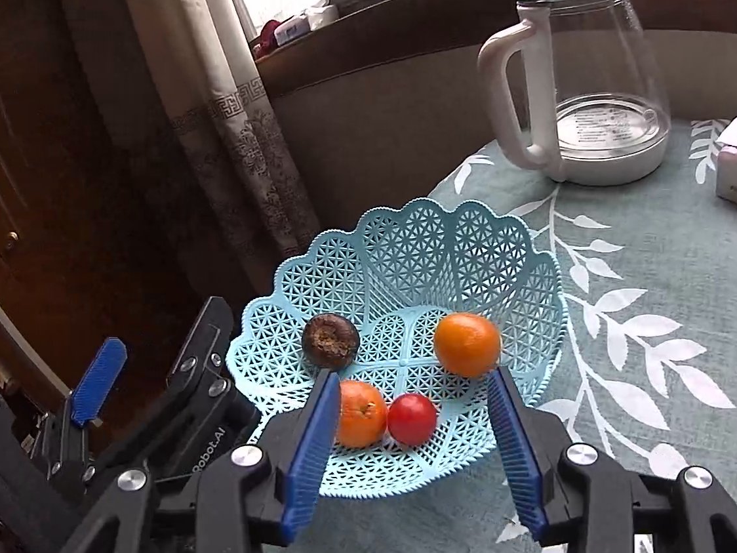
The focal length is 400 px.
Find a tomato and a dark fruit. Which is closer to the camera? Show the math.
Tomato: at (412, 418), depth ≈ 21.1 cm
Dark fruit: at (330, 342), depth ≈ 27.0 cm
Depths: 21.1 < 27.0
Answer: tomato
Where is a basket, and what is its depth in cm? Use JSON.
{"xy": [451, 249], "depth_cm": 29.5}
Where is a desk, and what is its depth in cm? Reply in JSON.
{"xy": [713, 367], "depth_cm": 18.4}
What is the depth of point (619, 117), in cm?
32.1
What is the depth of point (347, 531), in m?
0.19
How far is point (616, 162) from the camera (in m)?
0.33
